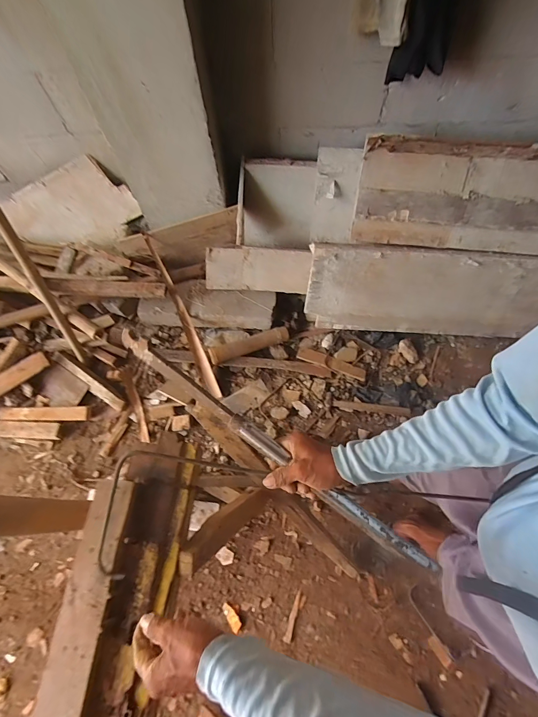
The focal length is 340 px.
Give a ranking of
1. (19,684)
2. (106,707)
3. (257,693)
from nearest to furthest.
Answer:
(257,693) < (106,707) < (19,684)

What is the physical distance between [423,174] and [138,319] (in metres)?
1.299

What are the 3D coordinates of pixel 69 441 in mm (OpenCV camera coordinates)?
(-802, 335, 1356)

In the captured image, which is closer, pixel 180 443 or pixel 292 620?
pixel 180 443

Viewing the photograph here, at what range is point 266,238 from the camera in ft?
4.820

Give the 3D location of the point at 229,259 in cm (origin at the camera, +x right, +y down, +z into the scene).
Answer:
(-16.4, -40.8, 138.4)

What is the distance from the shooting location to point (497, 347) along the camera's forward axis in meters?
1.502

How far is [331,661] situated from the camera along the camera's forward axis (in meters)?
1.075

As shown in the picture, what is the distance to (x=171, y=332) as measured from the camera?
1.541m

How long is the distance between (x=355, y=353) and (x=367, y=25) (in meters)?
1.088

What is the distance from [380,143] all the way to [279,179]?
37.9 cm

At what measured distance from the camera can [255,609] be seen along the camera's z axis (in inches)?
44.67

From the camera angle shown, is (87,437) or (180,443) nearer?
(180,443)

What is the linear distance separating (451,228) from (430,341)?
492mm

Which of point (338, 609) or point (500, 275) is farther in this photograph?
point (500, 275)

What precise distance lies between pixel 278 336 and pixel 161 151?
80.2 centimetres

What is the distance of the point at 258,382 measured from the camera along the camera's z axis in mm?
1447

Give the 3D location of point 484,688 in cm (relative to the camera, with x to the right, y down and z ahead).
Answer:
(64.9, 99.6, 101.5)

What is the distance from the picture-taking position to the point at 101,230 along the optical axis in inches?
63.73

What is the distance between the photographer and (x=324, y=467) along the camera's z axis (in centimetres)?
44.8

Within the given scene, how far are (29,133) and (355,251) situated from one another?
1317 mm

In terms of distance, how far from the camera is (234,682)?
322mm

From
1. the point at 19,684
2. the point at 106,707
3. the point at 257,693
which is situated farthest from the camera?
the point at 19,684
